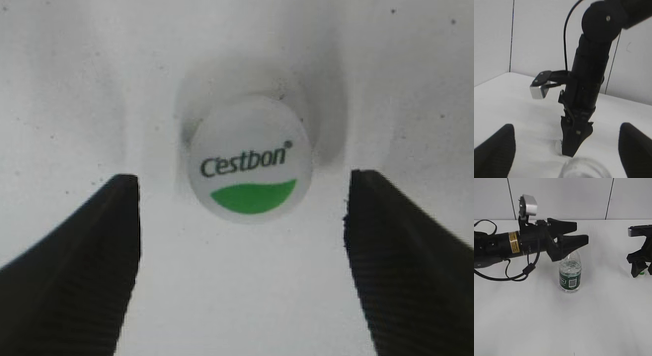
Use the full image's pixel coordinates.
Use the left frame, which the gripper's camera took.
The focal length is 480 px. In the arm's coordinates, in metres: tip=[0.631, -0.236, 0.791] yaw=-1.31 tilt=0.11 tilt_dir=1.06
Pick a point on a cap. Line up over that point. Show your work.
Cap: at (249, 158)
Where the gripper would land: (245, 209)
Offset right in the picture ≈ 0.002 m
Offset up in the picture ≈ 0.015 m
Picture right, in the arm's axes = (cos(yaw), sin(yaw)) = (cos(-1.31), sin(-1.31)) = (0.258, -0.966)
Picture up, in the arm's axes = (-sin(yaw), cos(yaw)) = (0.966, 0.258)
Move = offset right · picture right + offset up · picture up = 0.002 · (0.258, -0.966) + 0.015 · (0.966, 0.258) = (0.015, 0.002) m
Goal = tip + move = (0.631, -0.236) + (0.015, 0.002) = (0.646, -0.234) m
Distance to move = √(0.015² + 0.002²) = 0.015 m
Lined up already (within 0.02 m)? 0.015 < 0.02, so yes
